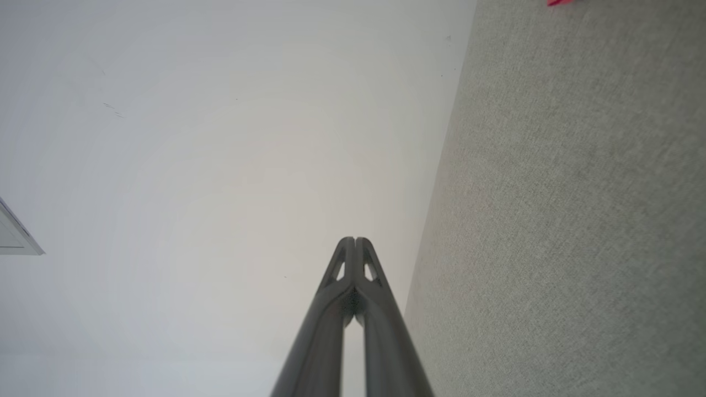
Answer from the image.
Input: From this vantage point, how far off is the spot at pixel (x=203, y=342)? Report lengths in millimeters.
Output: Around 818 mm.
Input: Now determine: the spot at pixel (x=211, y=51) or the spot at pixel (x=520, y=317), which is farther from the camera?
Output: I think the spot at pixel (x=211, y=51).
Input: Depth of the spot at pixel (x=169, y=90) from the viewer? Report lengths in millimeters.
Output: Roughly 509 mm from the viewpoint.
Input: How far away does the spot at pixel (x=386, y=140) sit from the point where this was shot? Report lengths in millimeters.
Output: I'd say 594 mm.
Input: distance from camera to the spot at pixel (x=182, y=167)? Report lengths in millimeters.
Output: About 585 mm.
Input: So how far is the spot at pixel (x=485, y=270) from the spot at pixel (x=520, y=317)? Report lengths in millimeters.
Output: Somewhere around 50 mm.
